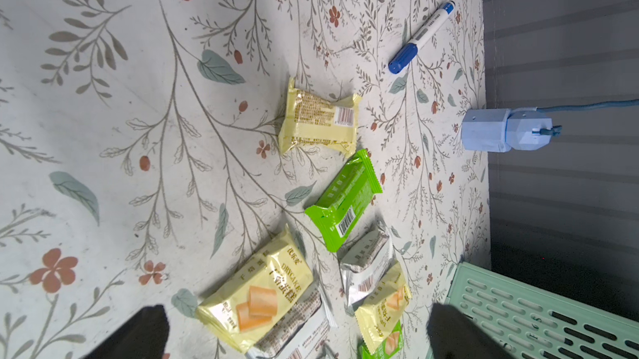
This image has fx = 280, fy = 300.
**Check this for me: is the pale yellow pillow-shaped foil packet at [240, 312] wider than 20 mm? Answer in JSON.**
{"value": true}

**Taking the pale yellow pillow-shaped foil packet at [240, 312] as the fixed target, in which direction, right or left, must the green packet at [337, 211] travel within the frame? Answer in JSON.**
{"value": "left"}

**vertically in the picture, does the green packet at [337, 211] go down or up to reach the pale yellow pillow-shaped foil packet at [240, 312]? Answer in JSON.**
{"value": "down"}

